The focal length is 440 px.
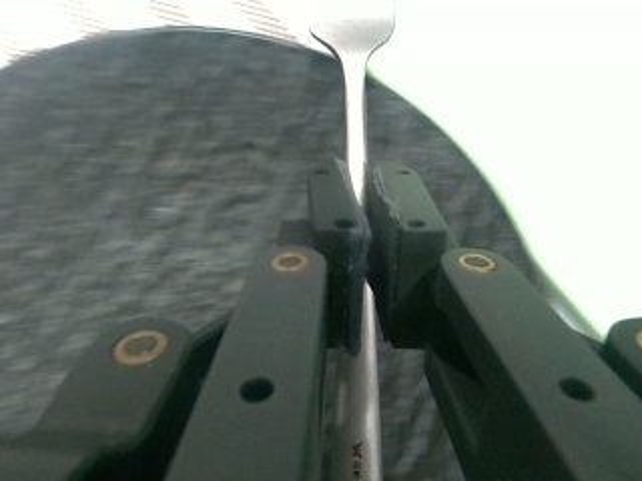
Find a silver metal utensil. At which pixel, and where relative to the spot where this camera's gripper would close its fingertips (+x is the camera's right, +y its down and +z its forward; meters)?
[356, 91], offset (0.003, -0.038, 0.017)

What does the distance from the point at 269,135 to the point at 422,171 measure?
0.047 m

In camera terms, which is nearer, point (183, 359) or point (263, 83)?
point (183, 359)

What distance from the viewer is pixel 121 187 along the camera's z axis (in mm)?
125

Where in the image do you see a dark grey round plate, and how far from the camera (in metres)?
(107,201), 0.124 metres

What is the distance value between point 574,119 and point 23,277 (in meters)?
0.187

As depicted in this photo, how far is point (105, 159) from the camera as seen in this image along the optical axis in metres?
0.124

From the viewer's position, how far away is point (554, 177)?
0.155 m

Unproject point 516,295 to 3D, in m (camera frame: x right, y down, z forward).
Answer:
(0.032, 0.009, 0.070)

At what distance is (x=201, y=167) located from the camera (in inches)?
5.02

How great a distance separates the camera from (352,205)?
9.2 centimetres

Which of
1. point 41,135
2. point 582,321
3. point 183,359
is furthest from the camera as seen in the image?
point 582,321

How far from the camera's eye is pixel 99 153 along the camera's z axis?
0.406 feet

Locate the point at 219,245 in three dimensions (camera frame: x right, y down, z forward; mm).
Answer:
(-29, 1, 128)

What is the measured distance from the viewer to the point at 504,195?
0.500 feet

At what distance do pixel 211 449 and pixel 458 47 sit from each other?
0.155m

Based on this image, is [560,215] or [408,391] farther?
[560,215]

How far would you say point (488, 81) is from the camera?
15.5 centimetres

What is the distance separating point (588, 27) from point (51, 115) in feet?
0.607
